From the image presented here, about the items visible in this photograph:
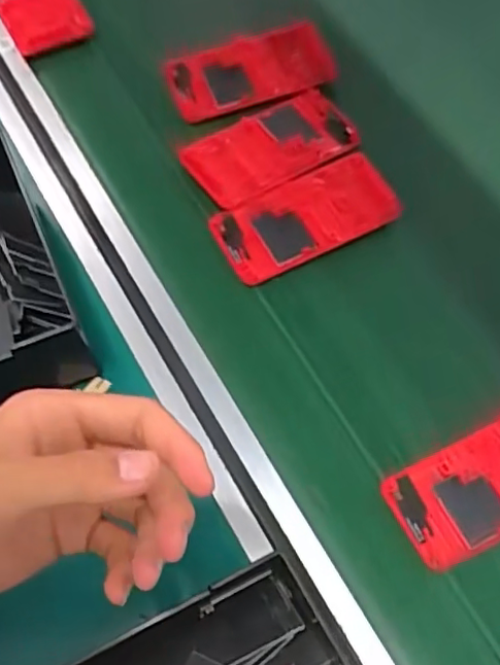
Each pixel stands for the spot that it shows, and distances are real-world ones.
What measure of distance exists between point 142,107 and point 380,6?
0.620m

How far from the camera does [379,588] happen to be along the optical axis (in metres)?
0.339

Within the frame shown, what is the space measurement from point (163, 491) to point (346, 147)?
1.055 ft

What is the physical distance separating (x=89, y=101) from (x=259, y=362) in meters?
0.268

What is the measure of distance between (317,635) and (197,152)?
0.347 m

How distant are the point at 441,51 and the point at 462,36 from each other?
3.2 cm

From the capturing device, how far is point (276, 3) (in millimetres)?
737

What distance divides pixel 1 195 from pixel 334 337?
0.243 meters

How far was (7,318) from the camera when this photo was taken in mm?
372

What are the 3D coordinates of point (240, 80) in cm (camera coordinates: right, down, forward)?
(-0.6, -18.2, 55.5)

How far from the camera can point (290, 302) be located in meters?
0.454

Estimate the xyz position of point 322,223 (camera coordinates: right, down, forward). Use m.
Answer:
(0.050, -0.067, 0.465)

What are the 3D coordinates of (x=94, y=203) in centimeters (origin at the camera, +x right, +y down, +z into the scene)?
(-10.7, -8.2, 48.2)

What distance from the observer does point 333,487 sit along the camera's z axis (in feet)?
1.182

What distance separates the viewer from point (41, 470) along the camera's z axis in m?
0.236

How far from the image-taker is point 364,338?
0.477 meters

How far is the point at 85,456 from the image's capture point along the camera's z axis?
0.242 metres

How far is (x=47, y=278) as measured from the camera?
416 millimetres
